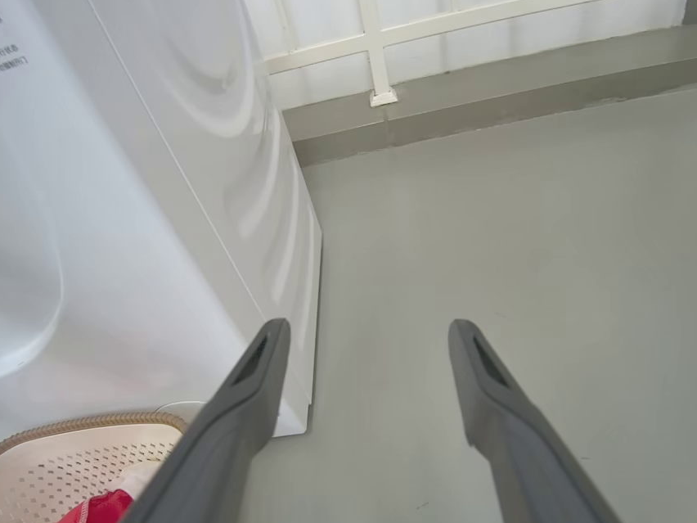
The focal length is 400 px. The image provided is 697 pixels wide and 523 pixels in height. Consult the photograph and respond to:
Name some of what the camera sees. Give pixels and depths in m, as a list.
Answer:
- white railing [488,12]: 0.946 m

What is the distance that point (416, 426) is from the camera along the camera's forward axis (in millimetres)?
478

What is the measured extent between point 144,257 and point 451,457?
0.373 m

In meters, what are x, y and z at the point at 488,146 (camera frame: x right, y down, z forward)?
(0.320, -0.264, 0.915)

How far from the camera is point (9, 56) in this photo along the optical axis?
0.207 m

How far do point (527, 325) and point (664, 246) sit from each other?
0.829 ft

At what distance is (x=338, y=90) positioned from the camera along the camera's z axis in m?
1.087

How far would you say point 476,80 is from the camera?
105.1 centimetres

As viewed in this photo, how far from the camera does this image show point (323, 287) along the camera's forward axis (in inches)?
27.56

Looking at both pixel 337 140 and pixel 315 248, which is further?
pixel 337 140

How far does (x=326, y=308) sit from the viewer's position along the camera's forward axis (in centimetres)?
66.2

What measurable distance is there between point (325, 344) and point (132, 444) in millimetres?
273

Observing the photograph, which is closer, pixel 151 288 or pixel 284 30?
pixel 151 288

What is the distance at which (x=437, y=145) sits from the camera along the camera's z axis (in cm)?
97.2

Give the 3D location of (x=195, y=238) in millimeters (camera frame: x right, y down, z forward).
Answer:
(-118, -18, 312)

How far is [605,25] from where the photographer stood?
1066 millimetres

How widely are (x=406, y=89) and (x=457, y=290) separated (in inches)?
28.06

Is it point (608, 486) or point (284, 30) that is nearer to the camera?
point (608, 486)
